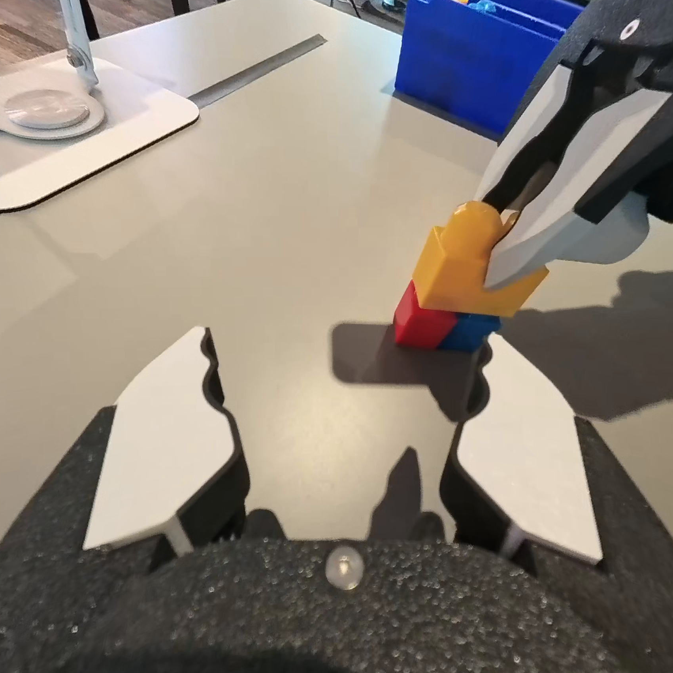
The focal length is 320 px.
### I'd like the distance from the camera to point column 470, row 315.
I'd say 8.1 inches.

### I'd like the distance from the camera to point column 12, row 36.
I'd say 72.6 inches.

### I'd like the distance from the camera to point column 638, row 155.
I'd say 4.3 inches.

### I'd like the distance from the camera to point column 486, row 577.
I'd say 1.8 inches.

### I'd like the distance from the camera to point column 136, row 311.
I'd say 8.7 inches.

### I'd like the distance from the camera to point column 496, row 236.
I'd say 6.4 inches.

